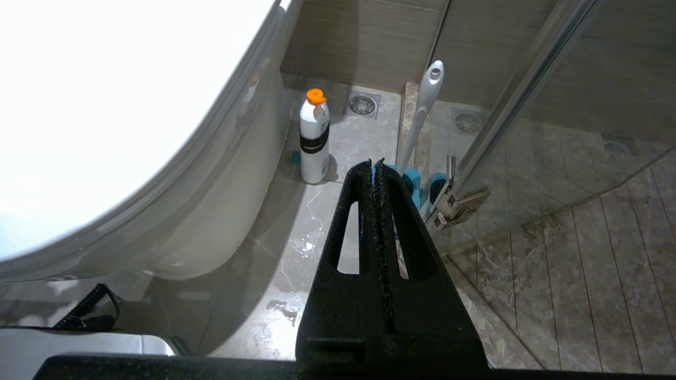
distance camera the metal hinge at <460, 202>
427 mm

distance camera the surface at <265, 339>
625 mm

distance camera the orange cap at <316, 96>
586 mm

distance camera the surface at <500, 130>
303 mm

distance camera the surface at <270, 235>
730 mm

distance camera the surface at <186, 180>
367 mm

